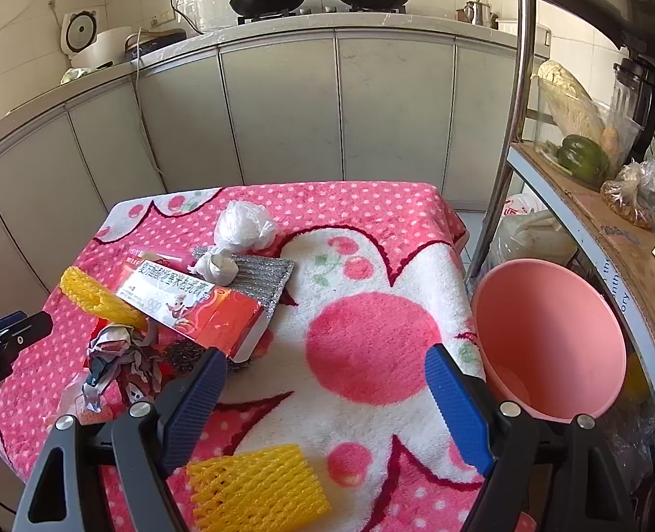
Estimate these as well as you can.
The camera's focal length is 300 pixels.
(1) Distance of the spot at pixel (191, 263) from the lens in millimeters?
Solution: About 284 millimetres.
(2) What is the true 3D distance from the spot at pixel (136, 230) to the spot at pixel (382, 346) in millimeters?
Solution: They're about 377 millimetres apart.
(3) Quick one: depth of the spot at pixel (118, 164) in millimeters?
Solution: Around 805 millimetres.
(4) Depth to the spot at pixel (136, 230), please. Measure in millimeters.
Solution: 372 millimetres from the camera.
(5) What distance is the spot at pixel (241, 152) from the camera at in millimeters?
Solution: It's roughly 1022 millimetres from the lens.
